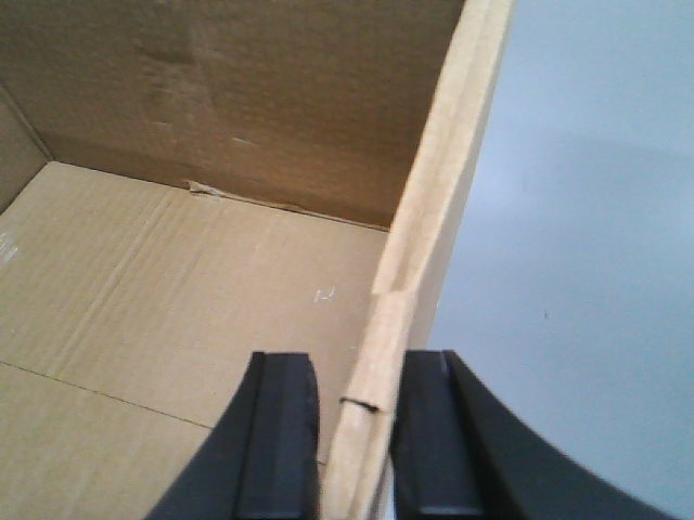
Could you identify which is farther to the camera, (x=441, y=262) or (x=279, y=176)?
(x=279, y=176)

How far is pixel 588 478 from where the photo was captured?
0.068 meters

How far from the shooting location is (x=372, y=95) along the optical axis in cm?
25.0

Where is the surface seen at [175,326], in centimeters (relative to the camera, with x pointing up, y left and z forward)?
(-5.0, 10.1, 31.6)

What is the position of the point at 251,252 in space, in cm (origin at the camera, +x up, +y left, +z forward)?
(-0.7, 6.2, 34.4)

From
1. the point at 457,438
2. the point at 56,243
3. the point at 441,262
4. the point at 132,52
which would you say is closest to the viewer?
the point at 457,438

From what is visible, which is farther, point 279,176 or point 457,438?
point 279,176

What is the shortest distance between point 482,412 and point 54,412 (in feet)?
0.939

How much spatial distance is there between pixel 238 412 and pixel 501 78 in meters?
0.607

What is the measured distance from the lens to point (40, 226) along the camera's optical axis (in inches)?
14.46

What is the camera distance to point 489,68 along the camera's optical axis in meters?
0.119

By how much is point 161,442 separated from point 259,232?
0.137 meters

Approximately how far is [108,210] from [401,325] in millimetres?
329

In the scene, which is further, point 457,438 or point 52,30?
point 52,30

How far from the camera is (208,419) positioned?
28.7 cm

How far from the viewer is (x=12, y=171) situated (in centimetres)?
36.4

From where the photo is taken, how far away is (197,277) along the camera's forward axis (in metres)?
0.334

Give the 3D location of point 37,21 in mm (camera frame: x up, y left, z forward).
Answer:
(117, 164, 285)

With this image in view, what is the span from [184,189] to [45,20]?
122 mm

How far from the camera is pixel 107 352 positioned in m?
0.310

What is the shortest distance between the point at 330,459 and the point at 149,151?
0.297 metres

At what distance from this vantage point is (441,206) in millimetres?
104

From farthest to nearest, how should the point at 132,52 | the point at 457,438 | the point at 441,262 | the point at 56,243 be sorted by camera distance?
the point at 56,243
the point at 132,52
the point at 441,262
the point at 457,438
